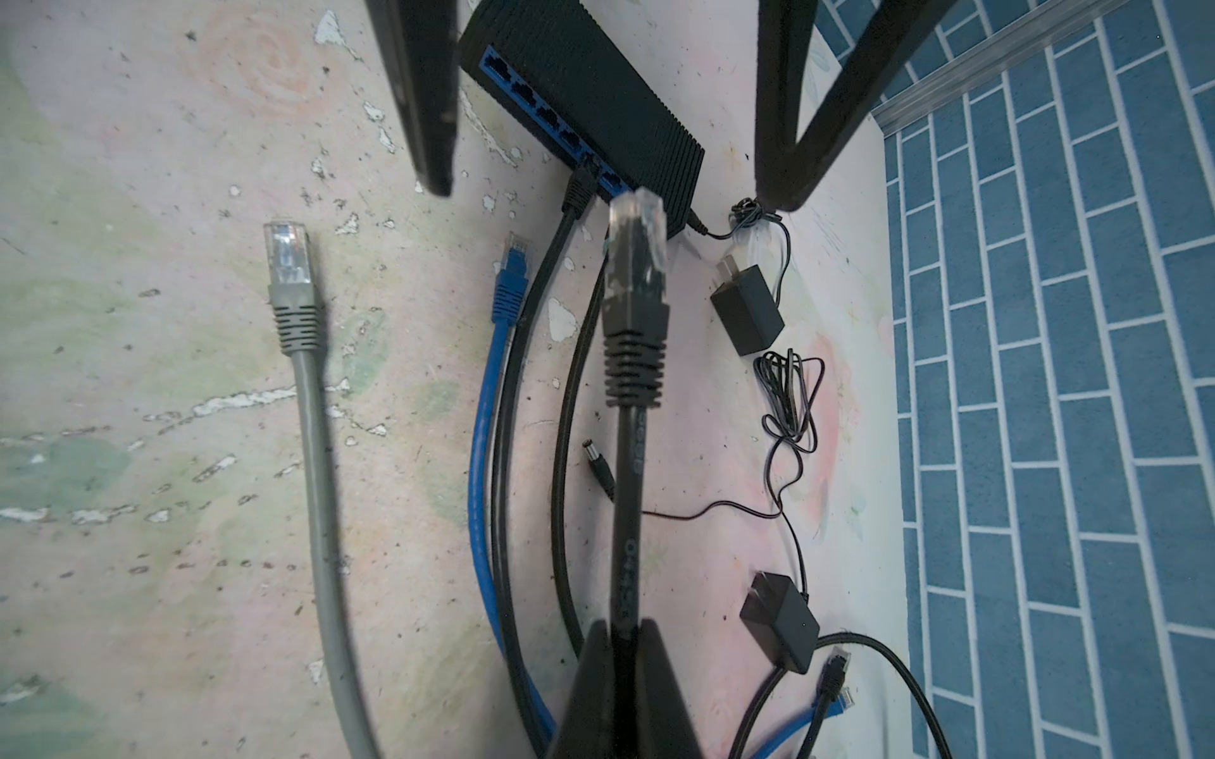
**Question:** Looking at this photo, what's the depth of the plug near (744, 304) in inches?
**Answer:** Approximately 12 inches

**Question:** I'd like the real length of the plug near (744, 304), please. (Unit: inches)
**Answer:** Approximately 3 inches

